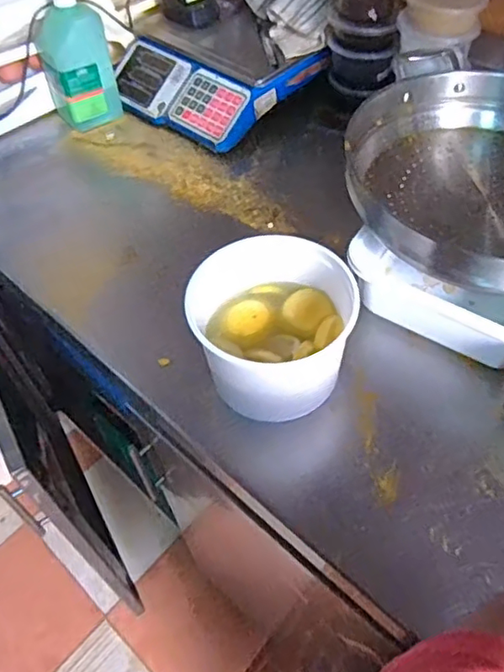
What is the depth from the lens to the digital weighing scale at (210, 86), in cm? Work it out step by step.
Edges: (139, 19), (292, 95)
Physical size across the line of sight ≈ 28.3 cm
Size in pixels = √((292 − 139)² + (95 − 19)²) = 171 px
Focal length ≈ 570 px
Distance = focal length × physical size / size in pixels = 570 × 28.3 / 171 = 94.3 cm
